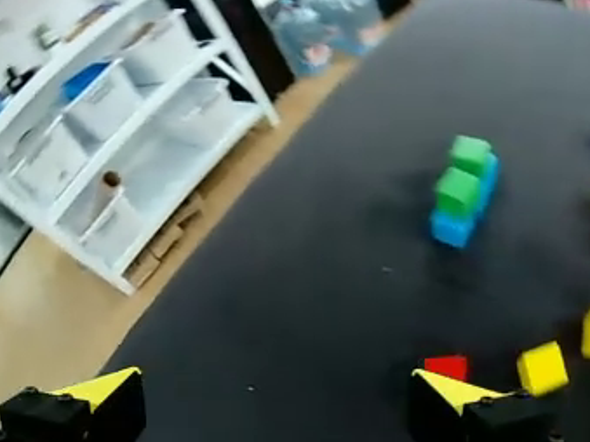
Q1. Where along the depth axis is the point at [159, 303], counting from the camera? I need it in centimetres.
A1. Depth: 42.7 centimetres.

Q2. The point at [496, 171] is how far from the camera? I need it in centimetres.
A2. Approximately 35.0 centimetres.

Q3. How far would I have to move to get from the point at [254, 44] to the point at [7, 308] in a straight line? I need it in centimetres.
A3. ~245.1 centimetres

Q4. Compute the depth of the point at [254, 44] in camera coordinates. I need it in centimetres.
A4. That's 178.9 centimetres.

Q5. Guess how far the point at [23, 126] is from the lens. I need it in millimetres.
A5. I'd estimate 1313 millimetres.

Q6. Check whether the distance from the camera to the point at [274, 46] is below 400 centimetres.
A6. Yes.

